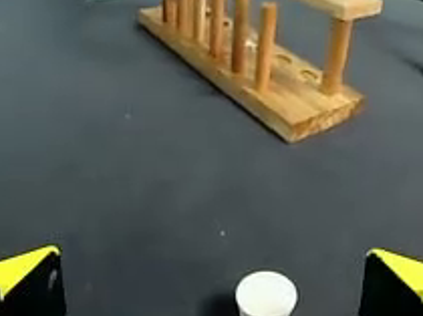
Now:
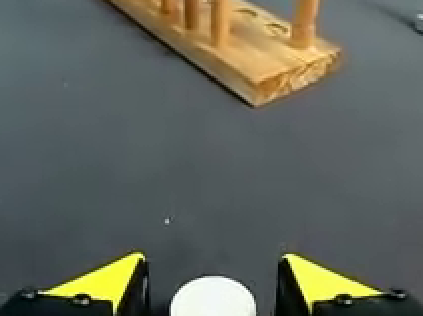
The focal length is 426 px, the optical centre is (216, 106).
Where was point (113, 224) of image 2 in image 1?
[174, 234]
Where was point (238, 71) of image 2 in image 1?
[277, 113]
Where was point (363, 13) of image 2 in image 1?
[383, 59]
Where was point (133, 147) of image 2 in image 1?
[190, 174]
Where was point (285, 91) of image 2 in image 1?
[314, 131]
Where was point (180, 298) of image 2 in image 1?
[241, 288]
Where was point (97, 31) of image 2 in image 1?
[149, 66]
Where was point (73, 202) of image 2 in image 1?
[142, 216]
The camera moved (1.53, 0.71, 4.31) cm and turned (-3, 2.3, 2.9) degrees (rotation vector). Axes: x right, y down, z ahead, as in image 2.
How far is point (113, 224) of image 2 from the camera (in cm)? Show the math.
Match in image 1: (174, 234)
Lens distortion: too large to triangulate
Estimated depth ≈ 15.2 cm
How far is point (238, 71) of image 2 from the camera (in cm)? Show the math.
Match in image 1: (277, 113)
Lens distortion: small
Corrected for the turn = (277, 113) rotated by (3, -2.3, -2.9) degrees = (259, 88)
Shift in x = 259 - 238 = 21 px
Pixels from centre = 259 - 216 = 43 px
Depth = (focal length × move right - pixels from centre × move ahead) / shift = (426 × 1.53 - 43 × 4.31) / 21 = (651.78 - 185.33) / 21 = 466.45 / 21 = 22.2 cm
